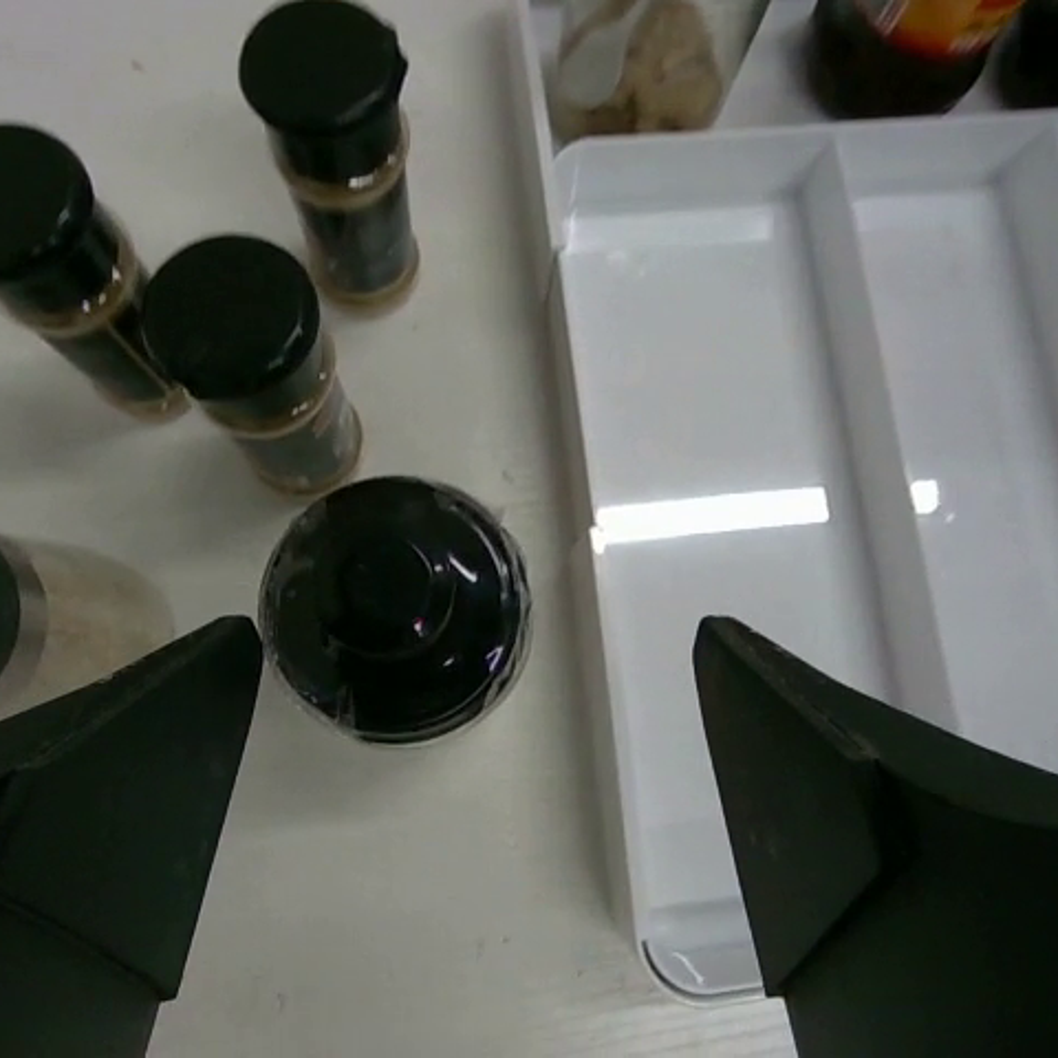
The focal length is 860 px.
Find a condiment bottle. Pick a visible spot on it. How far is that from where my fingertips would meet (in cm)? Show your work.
Where the fingertips would meet: pixel (474, 637), depth ≈ 14.9 cm
Condiment bottle: pixel (12, 219), depth ≈ 19.9 cm
Forward = object depth − fingertip depth = 19.9 − 14.9 = 5.0 cm
Right of the fingertips ≈ -11.0 cm
Down from the fingertips ≈ -9.2 cm
Distance = √(forward² + right² + down²) = √(5.0² + (-11.0)² + (-9.2)²) = 15.2 cm
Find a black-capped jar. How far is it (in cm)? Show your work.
Location: (320, 65)
Opposite edges: (285, 176), (406, 128)
Apparent size = √((406 − 285)² + (176 − 128)²) = 130 px
Physical size ≈ 3.5 cm
Depth = focal length × physical size / apparent size = 860 × 3.5 / 130 = 23.2 cm
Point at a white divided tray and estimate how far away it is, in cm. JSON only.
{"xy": [999, 318], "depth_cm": 31.6}
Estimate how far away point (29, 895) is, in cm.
7.9
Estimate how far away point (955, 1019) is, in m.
0.069
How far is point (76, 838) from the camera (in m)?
0.087
